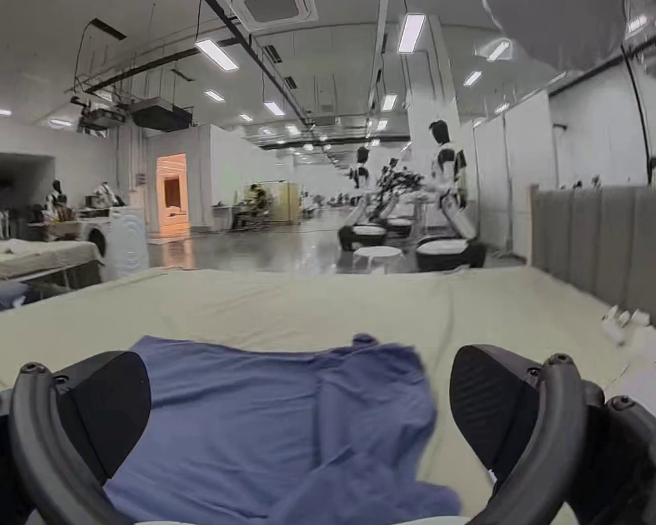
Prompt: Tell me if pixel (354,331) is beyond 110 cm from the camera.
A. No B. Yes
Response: A

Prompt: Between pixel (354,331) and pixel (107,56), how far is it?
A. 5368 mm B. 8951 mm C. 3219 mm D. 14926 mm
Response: B

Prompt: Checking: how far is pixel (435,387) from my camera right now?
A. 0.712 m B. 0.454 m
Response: B

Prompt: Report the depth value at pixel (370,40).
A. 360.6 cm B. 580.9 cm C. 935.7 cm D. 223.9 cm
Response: B

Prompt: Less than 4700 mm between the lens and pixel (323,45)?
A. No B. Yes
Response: A

